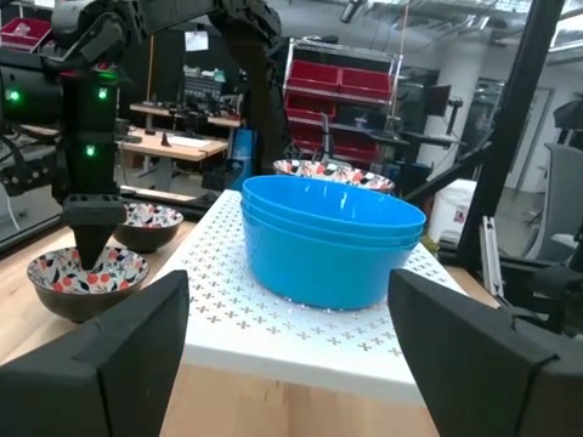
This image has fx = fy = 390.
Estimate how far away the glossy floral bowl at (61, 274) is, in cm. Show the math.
Physical size ≈ 11.5 cm
Opposite edges: (40, 300), (132, 252)
Size in pixels = √((132 - 40)² + (300 - 252)²) = 104 px
Depth = focal length · physical size / size in pixels = 390 · 11.5 / 104 = 43.1 cm
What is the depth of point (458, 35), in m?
4.43
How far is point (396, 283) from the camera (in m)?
0.10
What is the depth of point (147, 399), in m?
0.08
